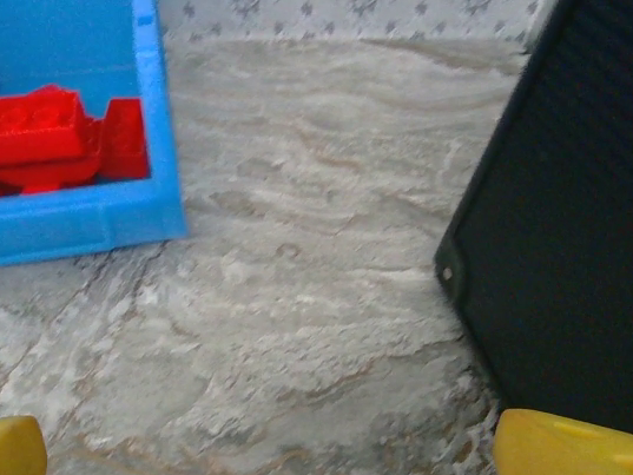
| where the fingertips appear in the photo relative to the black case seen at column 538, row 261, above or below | below |
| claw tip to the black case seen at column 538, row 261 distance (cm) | 14 |
